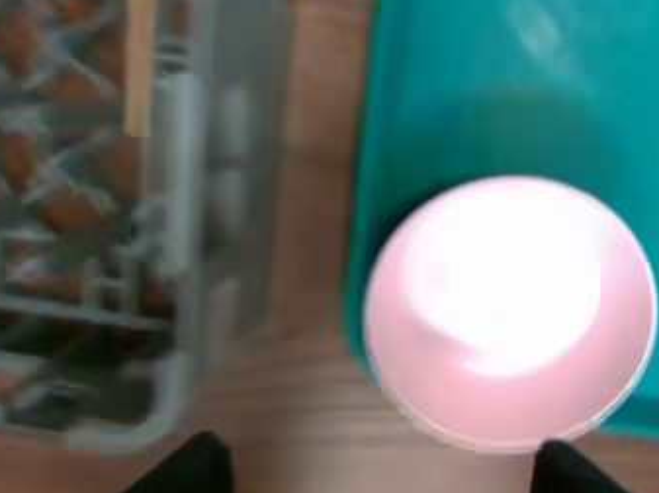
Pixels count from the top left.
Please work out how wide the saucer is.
~12.1cm.
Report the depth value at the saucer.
~29.8cm.
